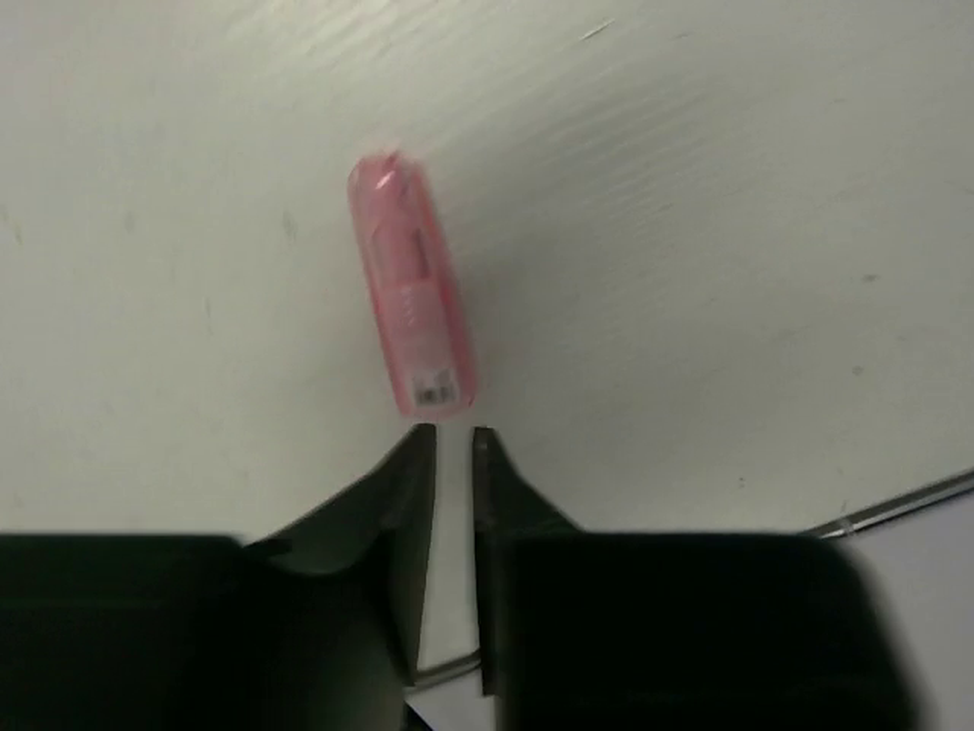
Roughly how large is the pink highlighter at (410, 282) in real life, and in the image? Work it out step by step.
True size ≈ 8.4 cm
Edge pixels: (382, 155), (442, 418)
Apparent size = √((442 − 382)² + (418 − 155)²) = 270 px
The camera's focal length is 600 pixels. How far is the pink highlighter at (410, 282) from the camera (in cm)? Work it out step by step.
Distance from the camera = focal length × true size / apparent size = 600 × 8.4 / 270 = 18.7 cm
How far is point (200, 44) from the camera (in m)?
0.159
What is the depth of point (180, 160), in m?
0.173
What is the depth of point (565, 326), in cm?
20.1
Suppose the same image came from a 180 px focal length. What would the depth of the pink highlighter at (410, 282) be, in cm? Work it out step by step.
Distance from the camera = focal length × true size / apparent size = 180 × 8.4 / 270 = 5.6 cm
